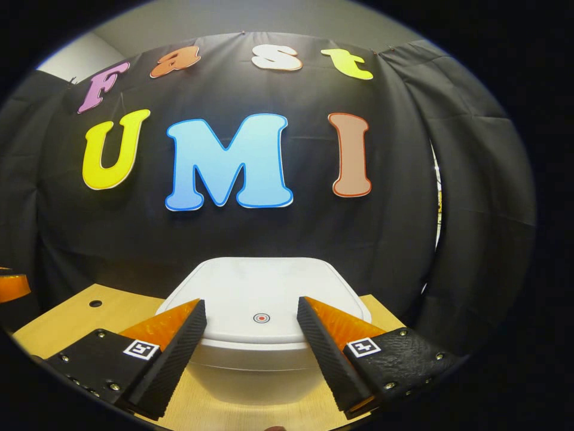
Between point x=269, y=309 and point x=187, y=103, the lens is nearest to point x=269, y=309.
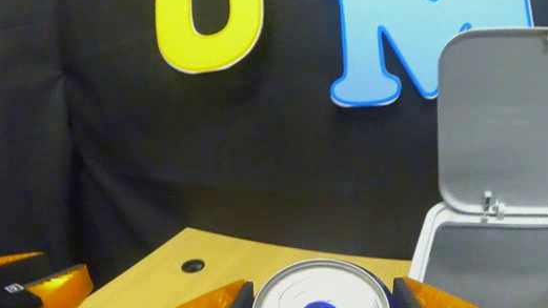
Between the grey desktop bin at x=540, y=279 and point x=360, y=4, the lens is nearest to the grey desktop bin at x=540, y=279.
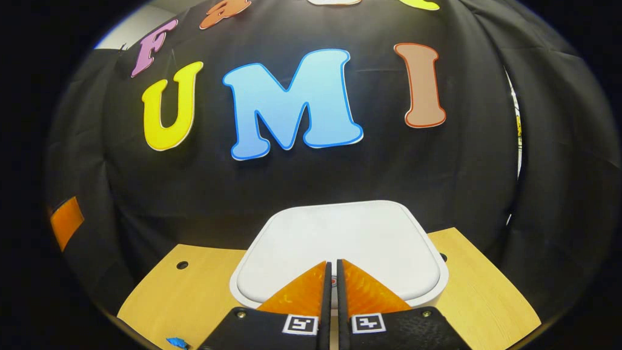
Between point x=468, y=68 and the white garbage bin at x=337, y=242, the lens is nearest to the white garbage bin at x=337, y=242.
